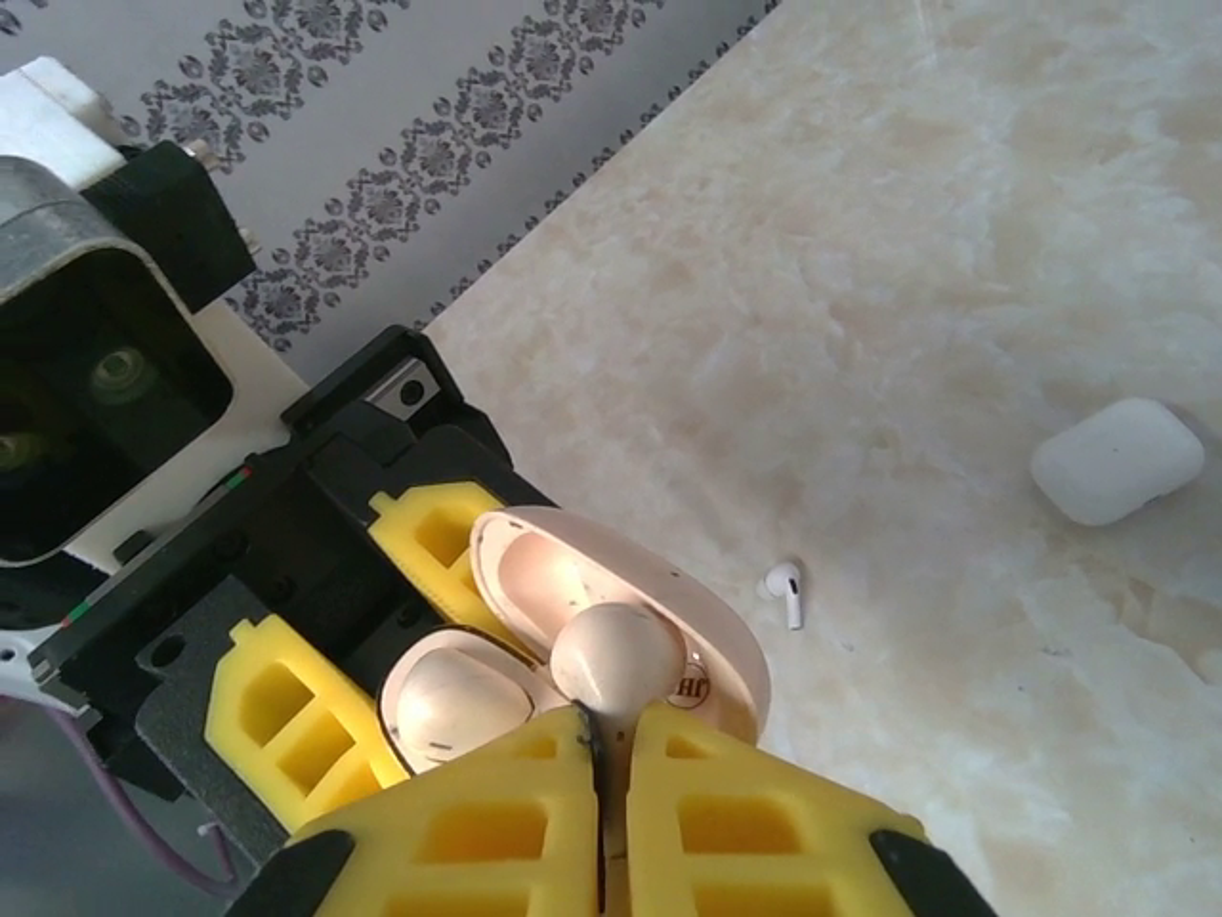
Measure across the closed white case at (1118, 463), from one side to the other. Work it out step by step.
Physical size ≈ 4.3 cm
Edge pixels: (1092, 416), (1142, 506)
Size in pixels = √((1142 − 1092)² + (506 − 416)²) = 103 px
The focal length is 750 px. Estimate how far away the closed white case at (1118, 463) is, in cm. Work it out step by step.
Depth = focal length × physical size / size in pixels = 750 × 4.3 / 103 = 31.3 cm
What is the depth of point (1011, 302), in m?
0.395
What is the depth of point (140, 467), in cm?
11.4
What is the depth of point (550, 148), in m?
0.673
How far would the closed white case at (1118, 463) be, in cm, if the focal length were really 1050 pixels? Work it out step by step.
Depth = focal length × physical size / size in pixels = 1050 × 4.3 / 103 = 43.8 cm
